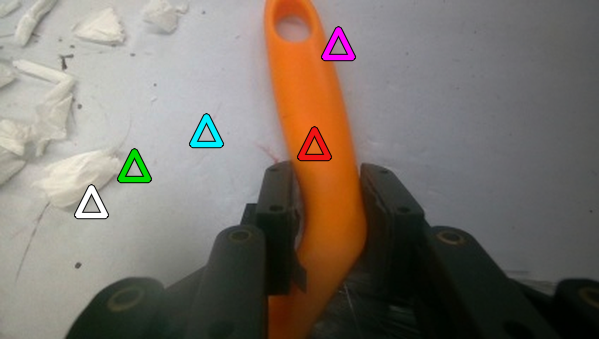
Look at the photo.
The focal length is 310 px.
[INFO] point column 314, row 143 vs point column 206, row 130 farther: point column 206, row 130
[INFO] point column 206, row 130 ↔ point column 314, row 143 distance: 5.2cm
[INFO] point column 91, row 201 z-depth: 11.3cm
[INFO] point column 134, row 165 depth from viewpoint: 11.6cm
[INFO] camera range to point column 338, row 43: 13.2cm
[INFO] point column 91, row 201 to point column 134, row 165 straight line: 2.0cm
